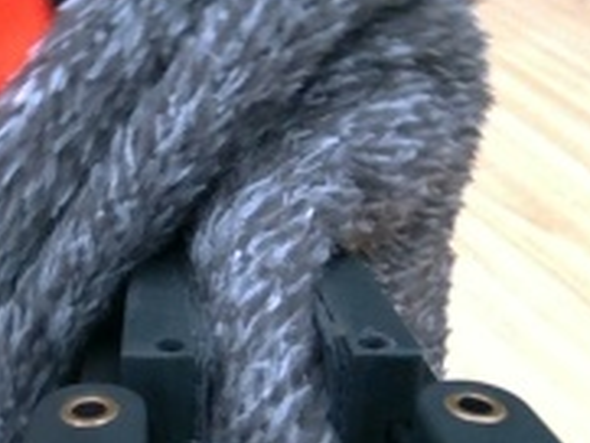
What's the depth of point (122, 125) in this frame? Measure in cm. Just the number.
8.7

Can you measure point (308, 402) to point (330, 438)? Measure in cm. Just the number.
0.4

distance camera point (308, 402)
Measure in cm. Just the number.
7.9

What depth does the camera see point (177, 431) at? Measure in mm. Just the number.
74

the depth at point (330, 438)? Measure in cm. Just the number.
7.8

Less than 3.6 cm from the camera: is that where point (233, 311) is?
No

